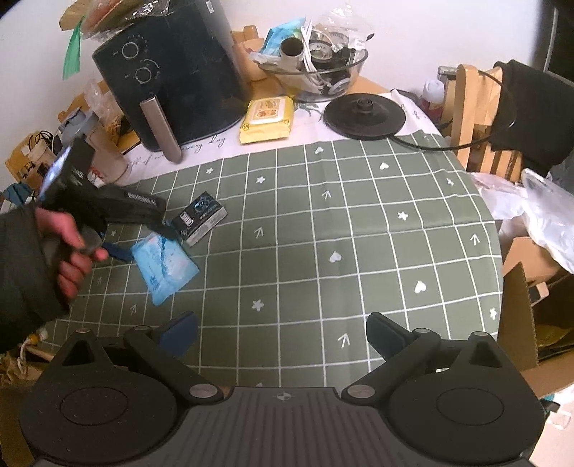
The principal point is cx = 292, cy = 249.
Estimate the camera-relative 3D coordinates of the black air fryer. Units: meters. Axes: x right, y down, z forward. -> (-0.188, -0.301, 0.356)
